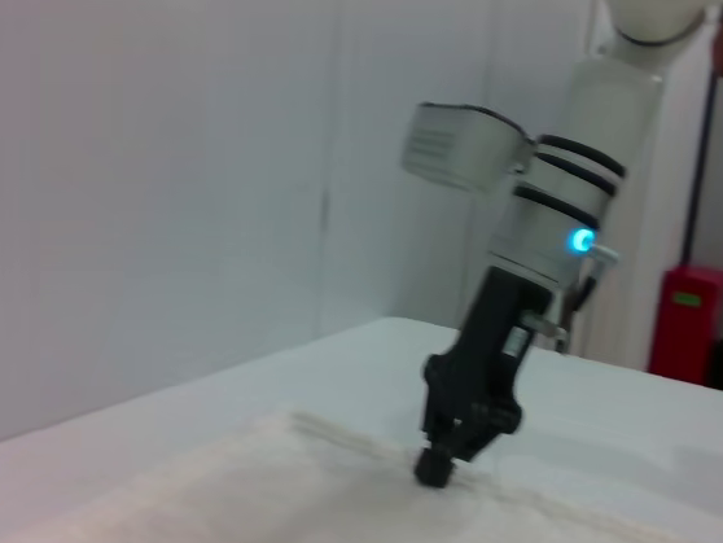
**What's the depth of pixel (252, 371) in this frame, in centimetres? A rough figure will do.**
73 cm.

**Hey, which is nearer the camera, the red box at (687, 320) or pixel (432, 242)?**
Pixel (432, 242).

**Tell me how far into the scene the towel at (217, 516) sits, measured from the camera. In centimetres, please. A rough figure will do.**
45 cm.

